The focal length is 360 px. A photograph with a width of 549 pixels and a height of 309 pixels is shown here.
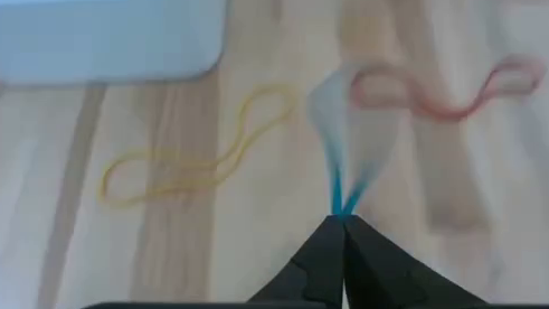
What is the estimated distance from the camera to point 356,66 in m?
0.270

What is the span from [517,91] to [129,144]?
0.278 meters

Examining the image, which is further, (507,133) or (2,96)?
(2,96)

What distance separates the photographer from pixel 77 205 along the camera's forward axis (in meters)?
0.246

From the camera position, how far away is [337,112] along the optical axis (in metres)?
0.255

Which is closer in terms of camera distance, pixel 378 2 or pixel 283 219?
pixel 283 219

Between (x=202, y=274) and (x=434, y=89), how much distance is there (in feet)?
0.658

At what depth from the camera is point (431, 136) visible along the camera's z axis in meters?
0.238

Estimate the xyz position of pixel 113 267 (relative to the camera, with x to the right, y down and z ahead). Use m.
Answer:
(-0.096, 0.068, 0.225)

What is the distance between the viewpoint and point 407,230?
0.212 metres

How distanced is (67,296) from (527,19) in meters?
0.378

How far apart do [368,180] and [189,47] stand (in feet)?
0.483

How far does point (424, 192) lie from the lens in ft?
0.724

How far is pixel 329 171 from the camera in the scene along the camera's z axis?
0.235 metres

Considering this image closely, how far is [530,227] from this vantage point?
0.202 m

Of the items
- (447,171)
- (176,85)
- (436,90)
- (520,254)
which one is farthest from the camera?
(176,85)

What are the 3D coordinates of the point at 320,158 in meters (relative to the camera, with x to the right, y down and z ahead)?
(0.031, 0.003, 0.240)
